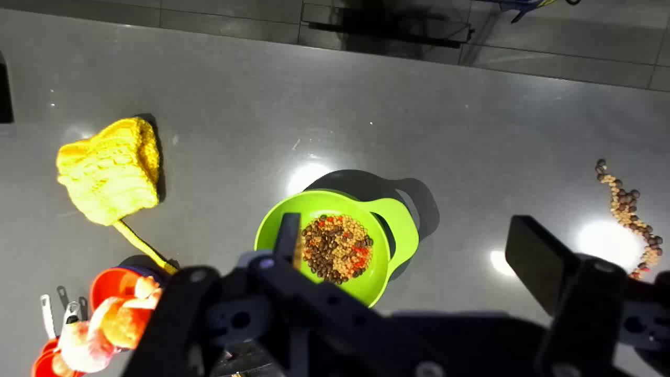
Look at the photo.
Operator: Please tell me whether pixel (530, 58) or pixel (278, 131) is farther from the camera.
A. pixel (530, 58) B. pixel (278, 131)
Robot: A.
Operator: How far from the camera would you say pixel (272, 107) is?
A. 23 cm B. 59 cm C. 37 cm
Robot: B.
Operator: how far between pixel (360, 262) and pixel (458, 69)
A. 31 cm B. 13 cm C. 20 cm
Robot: A.
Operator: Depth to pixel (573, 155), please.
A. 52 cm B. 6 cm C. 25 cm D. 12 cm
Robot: A.
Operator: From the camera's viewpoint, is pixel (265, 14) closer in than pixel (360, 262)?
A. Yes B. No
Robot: B.
